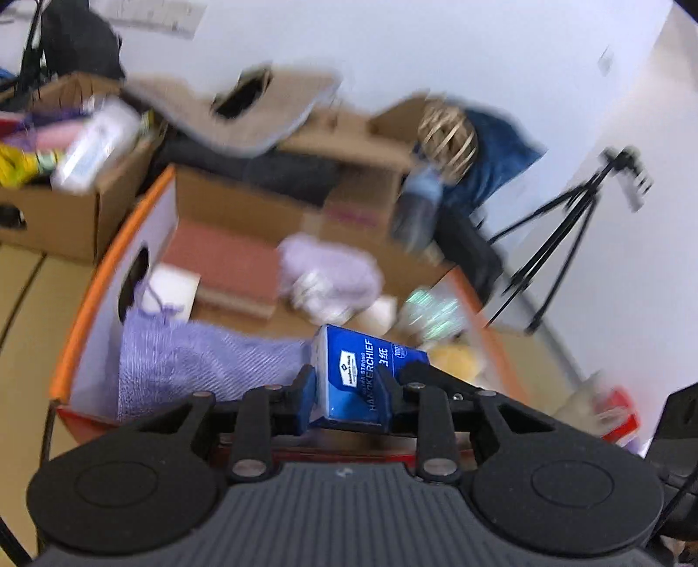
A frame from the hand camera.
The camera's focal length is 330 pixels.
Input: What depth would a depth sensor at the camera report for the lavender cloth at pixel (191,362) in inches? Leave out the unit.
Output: 6.0
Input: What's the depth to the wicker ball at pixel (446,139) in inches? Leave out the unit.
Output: 27.0
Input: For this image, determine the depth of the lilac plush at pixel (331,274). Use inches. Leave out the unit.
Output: 11.5
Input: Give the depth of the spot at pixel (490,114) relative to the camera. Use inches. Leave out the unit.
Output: 26.9
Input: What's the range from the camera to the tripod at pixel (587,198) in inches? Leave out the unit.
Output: 29.2
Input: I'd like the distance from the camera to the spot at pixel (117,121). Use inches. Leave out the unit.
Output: 7.1
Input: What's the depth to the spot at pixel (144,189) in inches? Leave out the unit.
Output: 11.6
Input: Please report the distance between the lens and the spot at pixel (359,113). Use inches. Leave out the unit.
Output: 25.9
